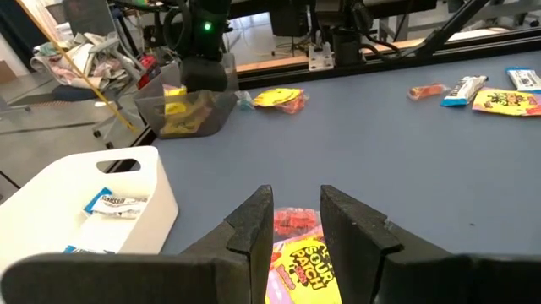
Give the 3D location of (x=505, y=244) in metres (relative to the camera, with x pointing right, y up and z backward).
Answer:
(0.190, -0.073, -0.221)

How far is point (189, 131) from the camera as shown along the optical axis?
1.497 feet

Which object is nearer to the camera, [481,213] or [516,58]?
[481,213]

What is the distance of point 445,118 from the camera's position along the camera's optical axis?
37.4 cm

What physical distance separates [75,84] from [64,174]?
2185mm

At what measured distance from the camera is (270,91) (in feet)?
1.740

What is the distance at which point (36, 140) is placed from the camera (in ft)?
8.806

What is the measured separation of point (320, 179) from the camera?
1.059 ft

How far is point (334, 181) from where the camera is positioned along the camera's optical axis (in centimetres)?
31.6

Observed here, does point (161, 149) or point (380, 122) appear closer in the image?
point (380, 122)

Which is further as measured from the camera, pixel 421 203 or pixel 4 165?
pixel 4 165

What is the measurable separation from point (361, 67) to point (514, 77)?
0.237 meters

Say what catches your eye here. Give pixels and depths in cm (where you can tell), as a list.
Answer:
- yellow packet (301,266): 22.8 cm
- dark clear bin (190,106)
- red sweet (291,221): 27.2 cm

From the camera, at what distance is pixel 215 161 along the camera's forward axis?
0.393 meters

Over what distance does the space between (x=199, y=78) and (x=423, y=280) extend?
0.359m

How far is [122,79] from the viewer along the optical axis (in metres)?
2.166

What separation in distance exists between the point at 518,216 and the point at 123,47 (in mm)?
2630

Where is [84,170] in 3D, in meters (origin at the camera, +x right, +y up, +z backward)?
(-0.223, -0.018, -0.321)
